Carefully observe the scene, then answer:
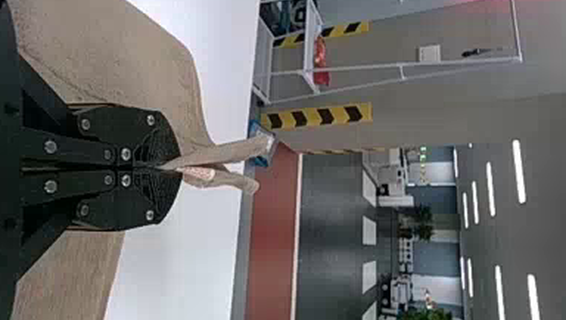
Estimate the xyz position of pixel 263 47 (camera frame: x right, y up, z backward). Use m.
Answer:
(-0.140, 0.794, -2.286)

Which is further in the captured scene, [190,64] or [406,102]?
[406,102]

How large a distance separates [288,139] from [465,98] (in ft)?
4.262

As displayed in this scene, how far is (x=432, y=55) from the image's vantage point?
1963 millimetres

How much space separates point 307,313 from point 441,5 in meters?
2.934

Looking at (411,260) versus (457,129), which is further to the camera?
(411,260)

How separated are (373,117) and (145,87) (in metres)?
1.894

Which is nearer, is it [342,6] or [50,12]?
[50,12]

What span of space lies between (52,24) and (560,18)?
2366mm

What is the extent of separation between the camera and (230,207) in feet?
1.594

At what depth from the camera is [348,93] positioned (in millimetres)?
2115

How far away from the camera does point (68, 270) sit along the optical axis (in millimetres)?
254

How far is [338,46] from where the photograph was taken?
7.425ft

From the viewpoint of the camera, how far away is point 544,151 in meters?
4.332

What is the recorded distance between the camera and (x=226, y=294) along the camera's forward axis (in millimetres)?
467

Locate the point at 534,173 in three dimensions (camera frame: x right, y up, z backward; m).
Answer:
(3.817, -0.202, -4.737)

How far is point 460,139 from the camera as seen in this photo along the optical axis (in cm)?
237.8

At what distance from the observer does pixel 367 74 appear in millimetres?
2098

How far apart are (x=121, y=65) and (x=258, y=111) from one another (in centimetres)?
205.3

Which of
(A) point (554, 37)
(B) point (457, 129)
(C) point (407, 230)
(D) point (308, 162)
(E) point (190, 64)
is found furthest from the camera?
(C) point (407, 230)

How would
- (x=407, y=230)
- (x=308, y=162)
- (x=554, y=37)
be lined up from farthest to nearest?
1. (x=407, y=230)
2. (x=308, y=162)
3. (x=554, y=37)

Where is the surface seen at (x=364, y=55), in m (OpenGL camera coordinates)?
(0.554, 0.708, -2.163)

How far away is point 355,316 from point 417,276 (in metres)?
9.180
